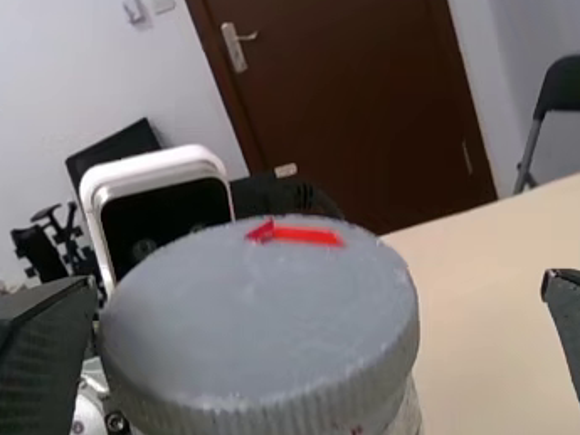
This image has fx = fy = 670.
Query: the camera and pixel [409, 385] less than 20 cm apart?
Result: yep
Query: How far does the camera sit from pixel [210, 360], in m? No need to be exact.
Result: approx. 0.09 m
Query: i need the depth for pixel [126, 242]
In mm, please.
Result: approx. 207 mm
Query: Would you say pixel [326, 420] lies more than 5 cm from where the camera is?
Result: yep
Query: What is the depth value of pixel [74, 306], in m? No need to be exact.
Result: approx. 0.09 m
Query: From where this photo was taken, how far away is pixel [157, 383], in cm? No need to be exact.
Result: approx. 8 cm
